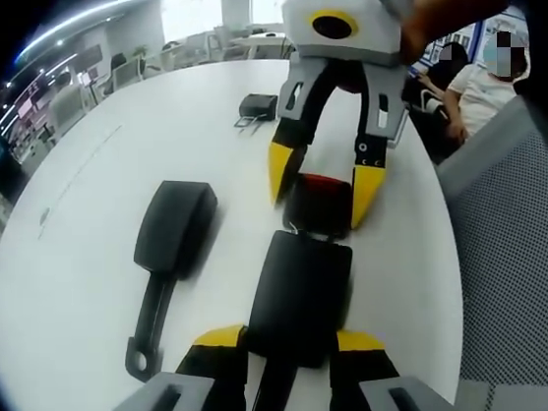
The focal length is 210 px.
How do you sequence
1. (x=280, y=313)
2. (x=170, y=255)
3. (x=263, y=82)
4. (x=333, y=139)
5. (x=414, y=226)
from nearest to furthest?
(x=280, y=313) < (x=170, y=255) < (x=414, y=226) < (x=333, y=139) < (x=263, y=82)

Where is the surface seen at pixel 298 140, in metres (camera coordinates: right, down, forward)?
(0.019, -0.052, 0.159)

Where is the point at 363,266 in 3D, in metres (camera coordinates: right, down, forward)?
(0.066, 0.044, 0.138)

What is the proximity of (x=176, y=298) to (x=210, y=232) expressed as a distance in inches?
2.31

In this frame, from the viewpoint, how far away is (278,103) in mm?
160

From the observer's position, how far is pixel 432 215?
165 mm

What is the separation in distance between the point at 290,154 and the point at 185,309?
5.46 inches

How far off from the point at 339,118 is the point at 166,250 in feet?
0.907

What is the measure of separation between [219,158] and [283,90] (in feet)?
0.335

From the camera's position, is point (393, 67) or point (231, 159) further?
point (231, 159)

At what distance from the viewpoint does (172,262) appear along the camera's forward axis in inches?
4.94

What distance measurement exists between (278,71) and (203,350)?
0.566 m

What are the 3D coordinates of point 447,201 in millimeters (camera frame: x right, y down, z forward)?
(220, -14, 199)

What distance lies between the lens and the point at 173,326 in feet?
0.373

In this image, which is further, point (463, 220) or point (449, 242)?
point (463, 220)

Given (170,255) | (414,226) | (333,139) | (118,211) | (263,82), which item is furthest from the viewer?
(263,82)

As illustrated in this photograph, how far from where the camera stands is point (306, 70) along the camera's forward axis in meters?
0.144

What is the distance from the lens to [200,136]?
0.256m

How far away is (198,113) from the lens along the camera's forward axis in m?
0.306

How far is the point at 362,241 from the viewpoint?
0.151m

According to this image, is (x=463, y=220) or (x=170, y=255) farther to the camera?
(x=463, y=220)

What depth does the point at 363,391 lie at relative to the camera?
4.4cm

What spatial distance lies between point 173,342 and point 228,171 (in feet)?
0.530
